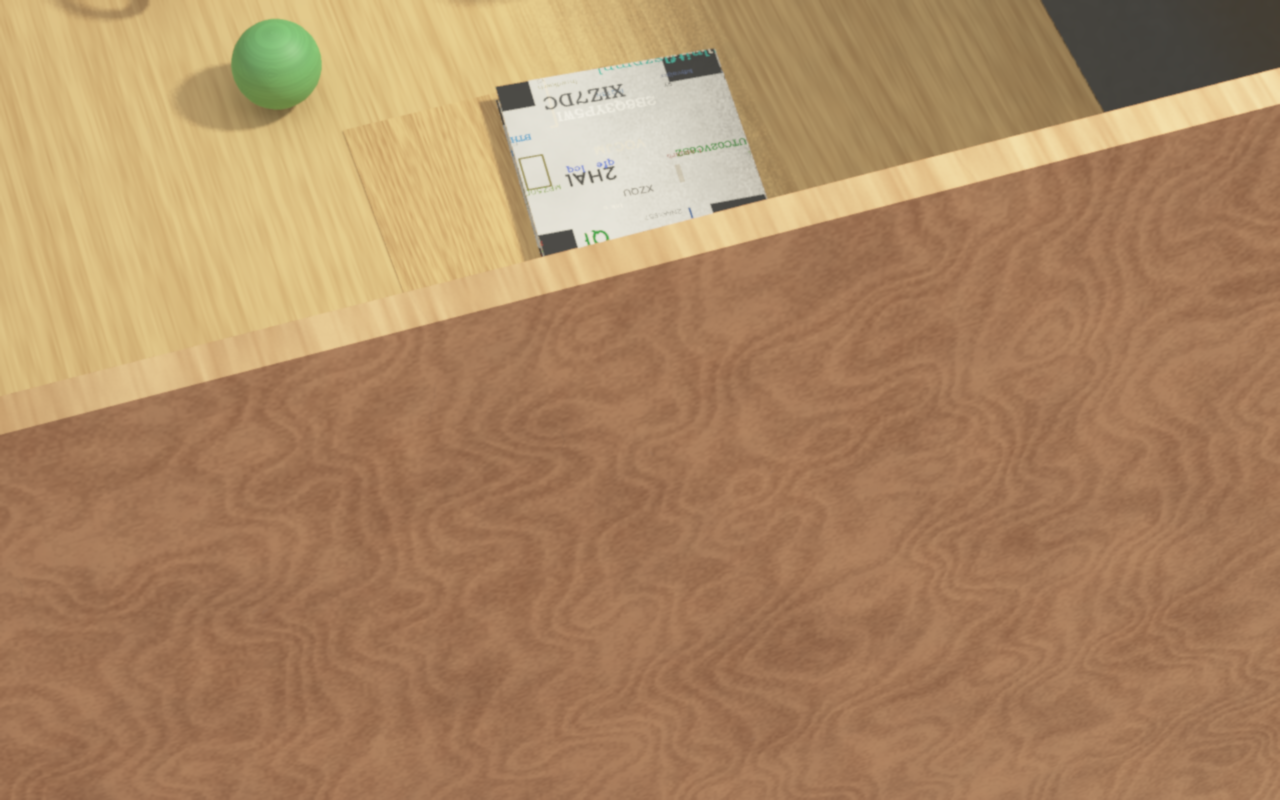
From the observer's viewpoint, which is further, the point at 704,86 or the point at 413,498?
the point at 704,86

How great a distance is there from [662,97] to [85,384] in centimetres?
90.8

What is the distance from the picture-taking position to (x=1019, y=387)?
1.57 meters

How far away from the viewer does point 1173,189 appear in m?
1.48

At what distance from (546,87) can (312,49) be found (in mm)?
164

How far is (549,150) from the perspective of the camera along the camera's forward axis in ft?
7.12

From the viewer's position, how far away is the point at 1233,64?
2.17m

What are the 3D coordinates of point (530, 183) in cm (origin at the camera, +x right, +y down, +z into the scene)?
(-7.4, -14.7, 215.4)

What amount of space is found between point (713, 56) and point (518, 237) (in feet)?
0.67

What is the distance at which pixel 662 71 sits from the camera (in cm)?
221.6

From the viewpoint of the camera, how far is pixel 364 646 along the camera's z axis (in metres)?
1.56

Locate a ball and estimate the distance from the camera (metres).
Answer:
[276,64], 2.165 metres

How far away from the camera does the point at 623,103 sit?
2.20 metres

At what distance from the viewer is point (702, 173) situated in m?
2.16

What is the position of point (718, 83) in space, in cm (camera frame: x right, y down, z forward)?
(5.5, -22.1, 221.0)

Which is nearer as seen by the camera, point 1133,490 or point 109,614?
point 109,614

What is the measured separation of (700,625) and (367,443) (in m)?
0.28
